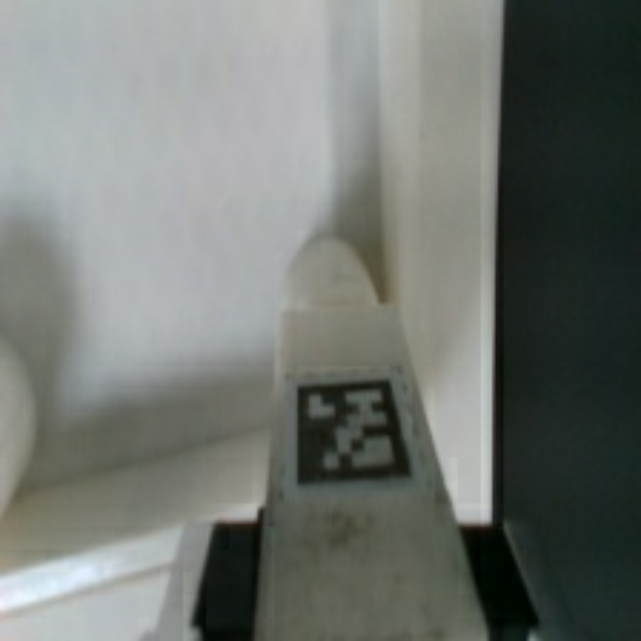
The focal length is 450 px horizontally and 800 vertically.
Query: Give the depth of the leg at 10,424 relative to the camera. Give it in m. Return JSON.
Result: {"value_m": 0.137}
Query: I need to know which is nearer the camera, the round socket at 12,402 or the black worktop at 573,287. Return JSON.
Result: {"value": "round socket"}
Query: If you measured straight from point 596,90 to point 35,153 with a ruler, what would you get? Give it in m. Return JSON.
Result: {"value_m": 0.174}
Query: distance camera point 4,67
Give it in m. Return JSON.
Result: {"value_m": 0.128}
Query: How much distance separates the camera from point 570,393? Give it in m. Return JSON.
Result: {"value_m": 0.168}
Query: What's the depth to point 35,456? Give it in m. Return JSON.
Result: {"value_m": 0.151}
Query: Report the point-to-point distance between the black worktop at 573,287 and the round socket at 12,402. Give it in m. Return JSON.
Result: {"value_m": 0.186}
